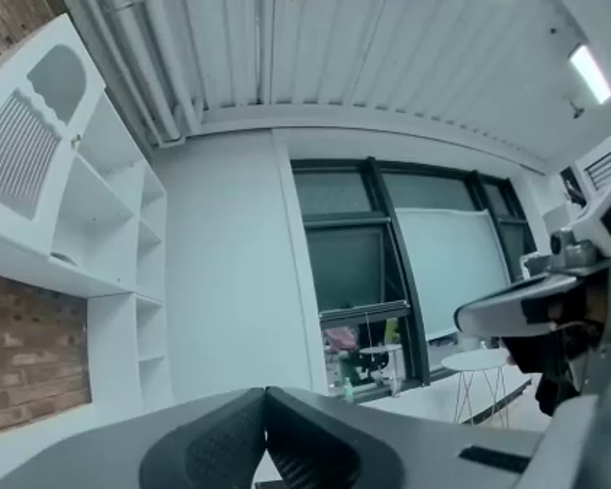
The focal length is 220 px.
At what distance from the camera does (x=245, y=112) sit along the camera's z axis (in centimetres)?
171.9

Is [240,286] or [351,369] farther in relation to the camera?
[351,369]

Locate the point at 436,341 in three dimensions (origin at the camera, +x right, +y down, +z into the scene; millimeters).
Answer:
(1250, 845, 1812)

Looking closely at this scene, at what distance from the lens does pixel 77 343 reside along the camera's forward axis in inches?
20.01

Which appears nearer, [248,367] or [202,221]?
[248,367]

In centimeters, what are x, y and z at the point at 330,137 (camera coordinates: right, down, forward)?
(24.1, -97.8, 197.5)

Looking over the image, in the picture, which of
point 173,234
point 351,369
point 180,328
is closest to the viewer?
point 180,328

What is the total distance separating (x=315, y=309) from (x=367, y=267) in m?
0.826

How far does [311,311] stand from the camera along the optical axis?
1.314m

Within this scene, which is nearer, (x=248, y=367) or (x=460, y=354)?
(x=248, y=367)

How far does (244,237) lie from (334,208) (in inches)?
40.44

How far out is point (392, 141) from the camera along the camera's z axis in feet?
7.116

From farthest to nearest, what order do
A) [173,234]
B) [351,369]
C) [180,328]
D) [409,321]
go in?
[409,321], [351,369], [173,234], [180,328]

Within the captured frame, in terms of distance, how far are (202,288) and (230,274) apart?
189mm

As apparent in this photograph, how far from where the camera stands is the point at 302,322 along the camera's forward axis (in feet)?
4.171

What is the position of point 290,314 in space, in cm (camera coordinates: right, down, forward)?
(-8.1, 42.0, 127.6)

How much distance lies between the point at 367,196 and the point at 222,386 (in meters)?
2.117

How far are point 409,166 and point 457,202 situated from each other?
0.778 meters

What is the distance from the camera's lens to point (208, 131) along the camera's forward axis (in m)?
1.638

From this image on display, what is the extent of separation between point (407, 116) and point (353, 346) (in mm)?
2318

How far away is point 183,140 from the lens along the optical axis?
1445 mm

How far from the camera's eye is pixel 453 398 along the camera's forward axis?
1.285m

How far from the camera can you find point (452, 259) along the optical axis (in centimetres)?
217.8
